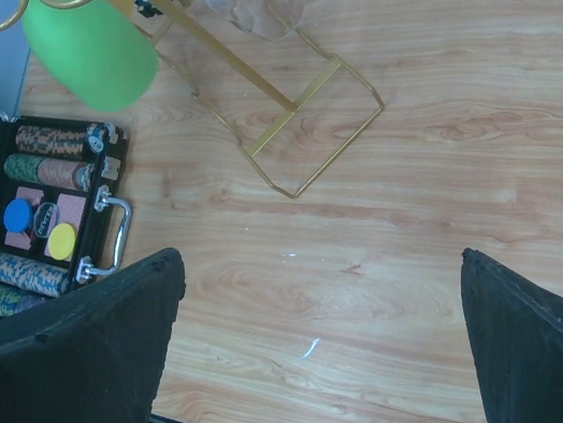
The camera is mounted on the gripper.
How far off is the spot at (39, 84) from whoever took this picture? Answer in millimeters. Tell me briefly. Roughly 785 mm.
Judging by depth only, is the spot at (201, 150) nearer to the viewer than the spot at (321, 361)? No.
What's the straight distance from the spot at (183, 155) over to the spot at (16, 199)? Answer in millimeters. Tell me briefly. Roughly 278 mm.
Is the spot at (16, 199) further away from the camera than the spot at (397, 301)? Yes.
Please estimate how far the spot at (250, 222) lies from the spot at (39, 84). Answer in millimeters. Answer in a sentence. They're about 467 mm apart.
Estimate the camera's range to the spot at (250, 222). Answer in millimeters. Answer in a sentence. It's roughly 569 mm from the lens.
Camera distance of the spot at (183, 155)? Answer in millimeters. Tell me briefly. Somewhere near 632 mm.
